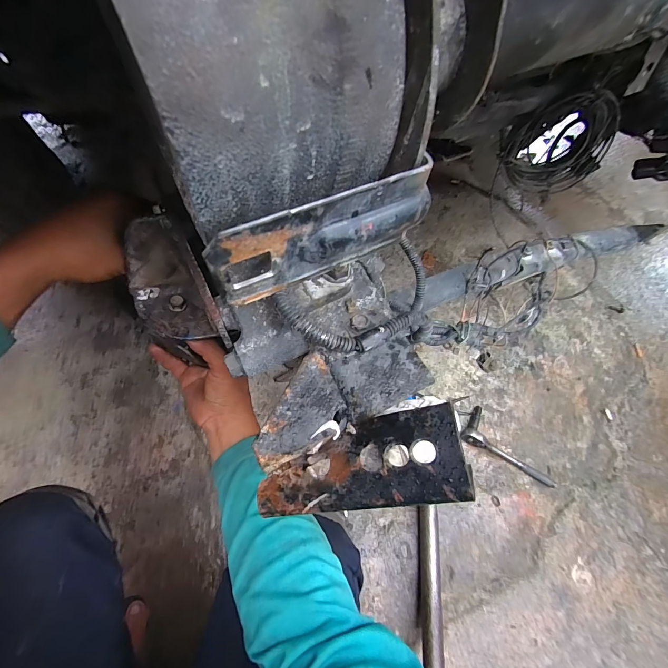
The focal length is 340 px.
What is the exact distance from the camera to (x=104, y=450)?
0.693 m

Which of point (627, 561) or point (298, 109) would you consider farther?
point (627, 561)

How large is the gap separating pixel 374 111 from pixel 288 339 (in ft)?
0.550

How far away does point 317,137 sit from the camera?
11.3 centimetres

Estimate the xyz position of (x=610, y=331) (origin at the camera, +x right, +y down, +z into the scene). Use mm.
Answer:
(696, -7, 860)

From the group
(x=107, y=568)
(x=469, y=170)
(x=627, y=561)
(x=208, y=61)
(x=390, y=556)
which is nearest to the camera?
(x=208, y=61)

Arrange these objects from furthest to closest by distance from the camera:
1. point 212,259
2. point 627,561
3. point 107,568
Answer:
point 627,561 > point 107,568 > point 212,259

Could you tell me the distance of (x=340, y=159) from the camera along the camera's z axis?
124 millimetres

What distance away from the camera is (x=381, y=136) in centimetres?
12.4

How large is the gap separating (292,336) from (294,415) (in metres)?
0.061

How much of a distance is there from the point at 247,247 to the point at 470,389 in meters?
0.743

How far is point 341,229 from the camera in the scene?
130 millimetres

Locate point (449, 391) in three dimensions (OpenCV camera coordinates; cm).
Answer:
(25.5, 12.7, 75.8)

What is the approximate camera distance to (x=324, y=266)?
15.0 centimetres

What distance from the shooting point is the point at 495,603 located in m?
0.620

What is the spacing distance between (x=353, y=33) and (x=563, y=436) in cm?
84.9

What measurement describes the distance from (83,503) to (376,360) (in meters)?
0.409

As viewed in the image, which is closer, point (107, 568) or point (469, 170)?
point (107, 568)

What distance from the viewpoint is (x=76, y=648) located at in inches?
13.60

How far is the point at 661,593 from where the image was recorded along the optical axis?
2.151 ft

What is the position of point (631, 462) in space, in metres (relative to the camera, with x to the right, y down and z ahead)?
(0.653, 0.282, 0.750)

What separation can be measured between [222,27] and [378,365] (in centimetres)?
19.0

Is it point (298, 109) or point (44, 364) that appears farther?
point (44, 364)
